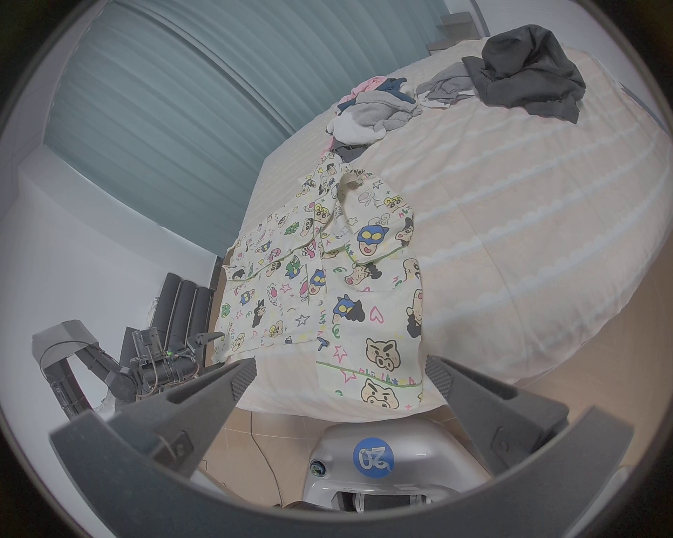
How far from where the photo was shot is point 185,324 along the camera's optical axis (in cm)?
137.7

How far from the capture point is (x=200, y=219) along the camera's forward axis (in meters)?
1.601

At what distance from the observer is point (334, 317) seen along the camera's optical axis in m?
0.267

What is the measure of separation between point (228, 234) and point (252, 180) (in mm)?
747

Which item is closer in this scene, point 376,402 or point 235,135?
point 376,402

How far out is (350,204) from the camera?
367mm

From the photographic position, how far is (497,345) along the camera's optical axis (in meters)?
0.151

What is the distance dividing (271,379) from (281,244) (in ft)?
1.044

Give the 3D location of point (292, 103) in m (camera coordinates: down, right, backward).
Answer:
(-1.206, -0.324, -1.017)

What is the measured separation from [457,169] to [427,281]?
0.720 ft

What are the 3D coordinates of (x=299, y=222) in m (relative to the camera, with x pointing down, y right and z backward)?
(-0.118, -0.096, -0.454)

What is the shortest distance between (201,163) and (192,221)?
2.198 ft

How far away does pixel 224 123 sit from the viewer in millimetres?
1011

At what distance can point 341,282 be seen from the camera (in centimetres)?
27.6

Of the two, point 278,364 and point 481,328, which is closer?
point 481,328

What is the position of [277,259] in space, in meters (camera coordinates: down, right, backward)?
(-0.025, -0.147, -0.440)

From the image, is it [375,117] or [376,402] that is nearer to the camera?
[376,402]

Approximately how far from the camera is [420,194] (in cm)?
28.7

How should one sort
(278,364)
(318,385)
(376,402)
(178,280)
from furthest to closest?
(178,280) → (278,364) → (318,385) → (376,402)

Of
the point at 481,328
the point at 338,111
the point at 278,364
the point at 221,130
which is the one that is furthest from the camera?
the point at 221,130

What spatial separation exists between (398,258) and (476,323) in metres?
0.130

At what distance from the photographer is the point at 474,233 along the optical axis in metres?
0.209

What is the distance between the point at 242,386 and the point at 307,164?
2.394 ft
